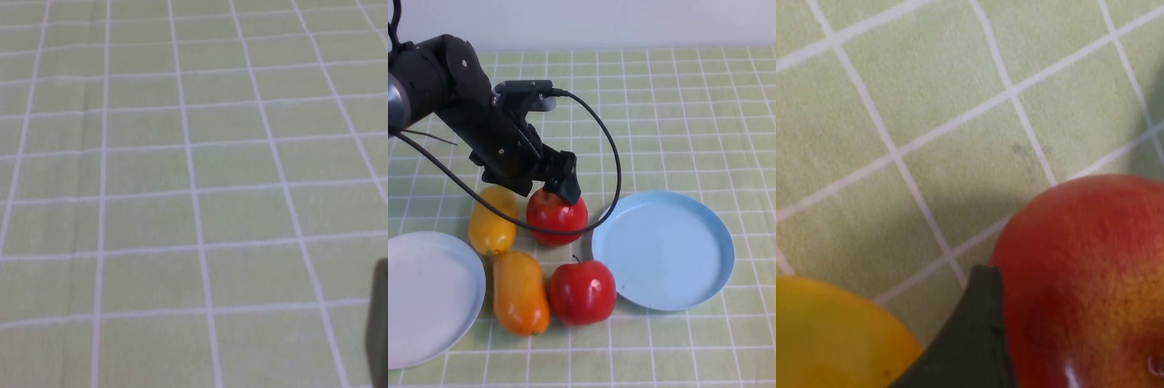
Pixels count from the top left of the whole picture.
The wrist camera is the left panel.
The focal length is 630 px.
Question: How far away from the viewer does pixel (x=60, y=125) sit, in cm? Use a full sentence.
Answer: From the lens, pixel (x=60, y=125) is about 40.3 centimeters away.

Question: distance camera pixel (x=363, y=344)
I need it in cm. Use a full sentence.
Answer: The camera sees pixel (x=363, y=344) at a depth of 27.8 centimeters.

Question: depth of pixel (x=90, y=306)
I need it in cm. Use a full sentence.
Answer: Along the camera's viewing axis, pixel (x=90, y=306) is 29.5 centimeters out.

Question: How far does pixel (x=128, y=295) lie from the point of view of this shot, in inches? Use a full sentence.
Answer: Pixel (x=128, y=295) lies at roughly 11.8 inches from the camera.

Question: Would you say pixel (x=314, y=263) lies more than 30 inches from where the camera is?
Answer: No

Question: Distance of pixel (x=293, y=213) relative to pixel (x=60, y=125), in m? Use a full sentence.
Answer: A string stretched from pixel (x=60, y=125) to pixel (x=293, y=213) would measure 0.162 meters.

